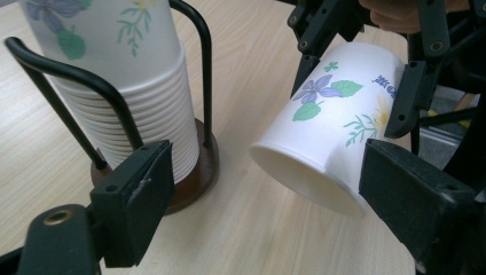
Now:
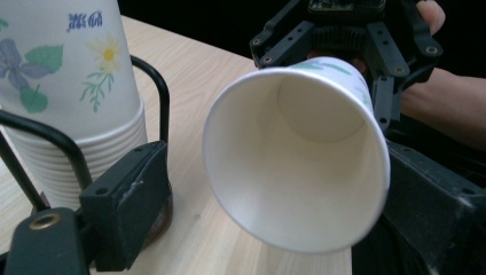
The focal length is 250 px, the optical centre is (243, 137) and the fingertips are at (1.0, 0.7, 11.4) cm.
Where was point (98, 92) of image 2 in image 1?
[135, 32]
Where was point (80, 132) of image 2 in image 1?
[122, 79]
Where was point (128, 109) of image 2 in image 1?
[168, 54]
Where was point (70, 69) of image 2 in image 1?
[103, 4]
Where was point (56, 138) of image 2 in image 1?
[99, 86]
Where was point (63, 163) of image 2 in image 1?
[110, 115]
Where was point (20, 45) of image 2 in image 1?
out of view
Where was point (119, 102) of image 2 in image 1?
[158, 45]
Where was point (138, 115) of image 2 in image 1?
[179, 62]
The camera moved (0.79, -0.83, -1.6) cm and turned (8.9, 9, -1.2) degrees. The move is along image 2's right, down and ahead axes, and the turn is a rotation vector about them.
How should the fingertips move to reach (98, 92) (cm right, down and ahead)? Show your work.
Same point in image 1: (135, 32)
Lens distortion: small
Without the rotation = (135, 32) rotated by (-8.9, -9, 1.2) degrees = (94, 66)
Shift in y = 66 - 92 = -26 px
Pixels from centre = 66 - 137 = -71 px
Depth = (focal length × move down - pixels from centre × move ahead) / shift = (250 × (-0.83) - (-71) × (-1.6)) / (-26) = (-207.5 - 113.6) / (-26) = -321.1 / (-26) = 12.4 cm
Right of the camera = (x - centre x) × depth / focal length = (98 - 243) × 12.4 / 250 = -7.2 cm
Down from the camera = (y - centre y) × depth / focal length = (92 - 137) × 12.4 / 250 = -2.2 cm
Offset = (right, down, depth) - fingertips = (-7.2, -2.2, 12.4) - (1.0, 0.7, 11.4) = (-8.2, -2.9, 1.0) cm
Between the fingers? no
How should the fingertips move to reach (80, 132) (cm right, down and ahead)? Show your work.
Same point in image 1: (122, 79)
Lens distortion: small
Without the rotation = (122, 79) rotated by (-8.9, -9, 1.2) degrees = (74, 112)
Shift in y = 112 - 132 = -20 px
Pixels from centre = 112 - 137 = -25 px
Depth = (focal length × move down - pixels from centre × move ahead) / shift = (250 × (-0.83) - (-25) × (-1.6)) / (-20) = (-207.5 - 40) / (-20) = -247.5 / (-20) = 12.4 cm
Right of the camera = (x - centre x) × depth / focal length = (80 - 243) × 12.4 / 250 = -8.1 cm
Down from the camera = (y - centre y) × depth / focal length = (132 - 137) × 12.4 / 250 = -0.2 cm
Offset = (right, down, depth) - fingertips = (-8.1, -0.2, 12.4) - (1.0, 0.7, 11.4) = (-9.1, -0.9, 1.0) cm
Between the fingers? no
